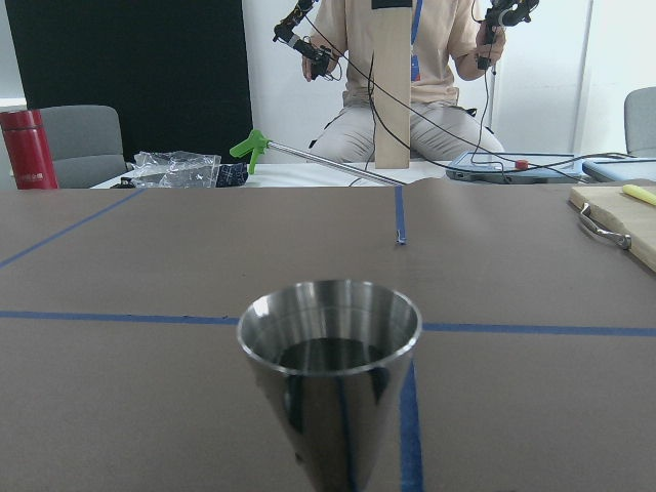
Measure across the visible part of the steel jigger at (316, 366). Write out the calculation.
True size ≈ 4.9 cm
Endpoints: (291, 443), (345, 280)
Apparent size = √((345 − 291)² + (443 − 280)²) = 172 px
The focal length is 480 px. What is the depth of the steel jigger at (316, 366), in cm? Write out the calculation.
Distance = focal length × true size / apparent size = 480 × 4.9 / 172 = 13.7 cm
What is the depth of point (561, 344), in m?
0.312
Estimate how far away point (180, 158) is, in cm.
102.6
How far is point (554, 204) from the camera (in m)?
0.591
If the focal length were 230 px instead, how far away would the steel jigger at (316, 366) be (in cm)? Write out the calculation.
Distance = focal length × true size / apparent size = 230 × 4.9 / 172 = 6.6 cm
